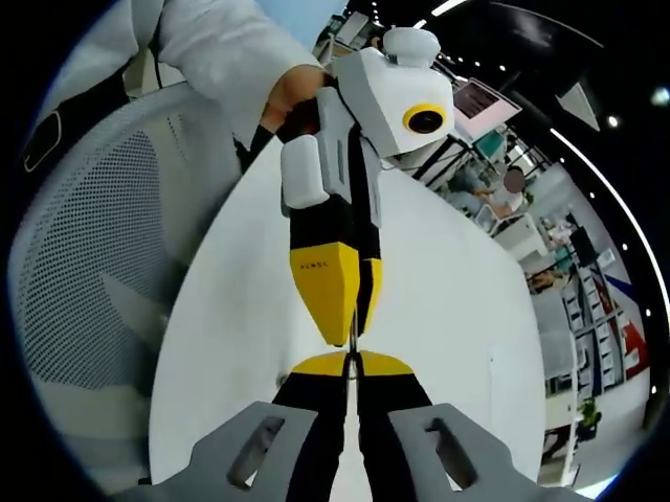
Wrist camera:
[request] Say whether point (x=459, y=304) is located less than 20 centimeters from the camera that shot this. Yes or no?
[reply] no
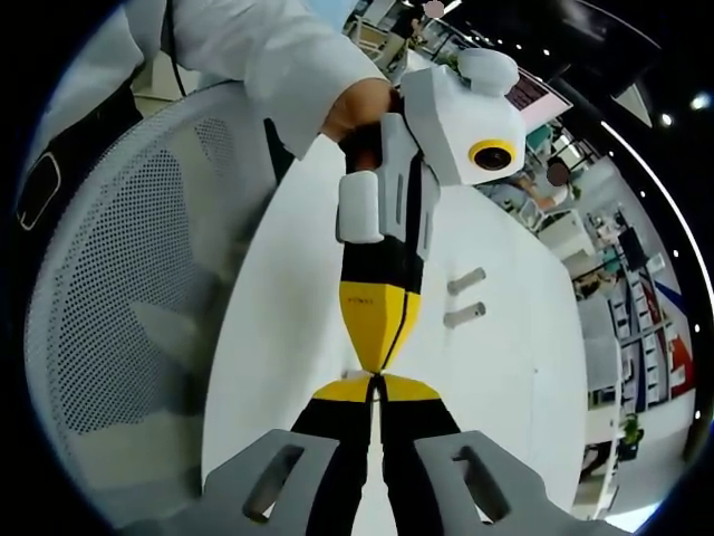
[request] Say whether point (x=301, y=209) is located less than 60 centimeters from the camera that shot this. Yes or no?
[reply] yes
